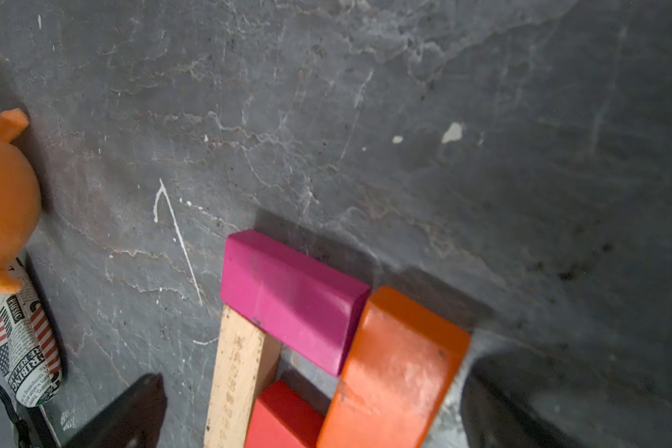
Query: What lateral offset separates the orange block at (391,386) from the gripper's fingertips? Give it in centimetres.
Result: right by 2.1 centimetres
